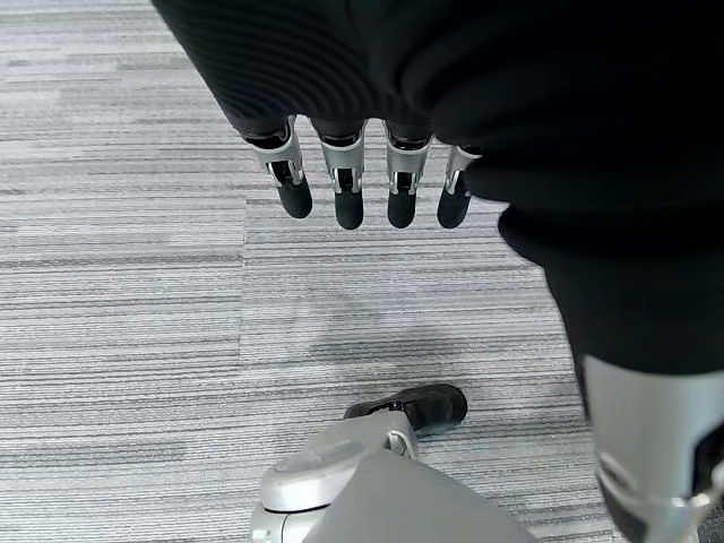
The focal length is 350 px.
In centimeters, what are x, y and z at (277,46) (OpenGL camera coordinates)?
(-1.8, 4.8, -6.9)

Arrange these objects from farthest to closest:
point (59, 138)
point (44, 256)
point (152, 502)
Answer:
point (59, 138)
point (44, 256)
point (152, 502)

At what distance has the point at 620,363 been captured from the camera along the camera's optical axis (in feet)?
0.271

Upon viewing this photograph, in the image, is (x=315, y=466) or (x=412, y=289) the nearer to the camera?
(x=315, y=466)

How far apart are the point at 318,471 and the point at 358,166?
21.5 cm

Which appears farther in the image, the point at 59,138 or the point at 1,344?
the point at 59,138

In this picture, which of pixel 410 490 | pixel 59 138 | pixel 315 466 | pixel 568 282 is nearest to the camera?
pixel 568 282

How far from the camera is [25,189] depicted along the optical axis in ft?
1.934

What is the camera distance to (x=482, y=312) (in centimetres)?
58.8

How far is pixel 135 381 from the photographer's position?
1.739 feet

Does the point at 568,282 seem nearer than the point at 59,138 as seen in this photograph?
Yes

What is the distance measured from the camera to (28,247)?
1.862 ft

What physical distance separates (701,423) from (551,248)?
0.246 ft

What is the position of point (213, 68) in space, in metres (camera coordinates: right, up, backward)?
(-0.034, 0.048, -0.077)

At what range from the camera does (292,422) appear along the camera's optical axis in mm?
527

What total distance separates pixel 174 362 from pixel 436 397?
397 millimetres

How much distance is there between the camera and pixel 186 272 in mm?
571

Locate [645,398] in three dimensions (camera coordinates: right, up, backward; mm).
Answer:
(73, -28, -94)

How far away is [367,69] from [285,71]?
0.71 inches

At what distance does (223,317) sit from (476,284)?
418 mm

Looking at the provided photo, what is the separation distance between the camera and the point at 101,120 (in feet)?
2.060

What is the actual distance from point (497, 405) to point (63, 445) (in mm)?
640

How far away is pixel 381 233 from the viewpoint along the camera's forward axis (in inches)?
24.04
